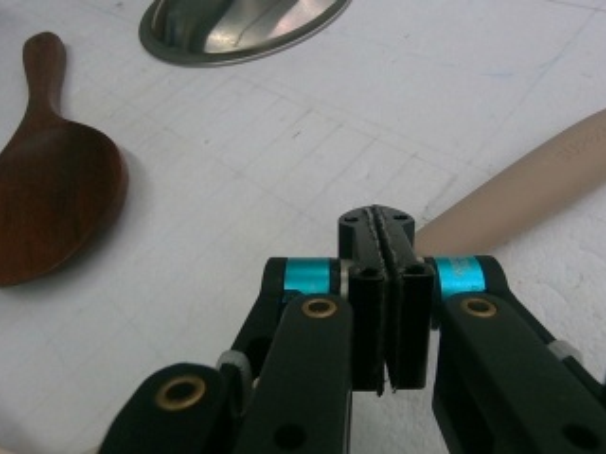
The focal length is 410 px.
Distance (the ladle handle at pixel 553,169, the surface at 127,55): 255 mm
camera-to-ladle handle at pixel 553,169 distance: 127 mm
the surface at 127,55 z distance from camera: 268 mm
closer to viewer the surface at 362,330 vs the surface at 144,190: The surface at 362,330
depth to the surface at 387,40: 217 mm
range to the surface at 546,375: 48 mm
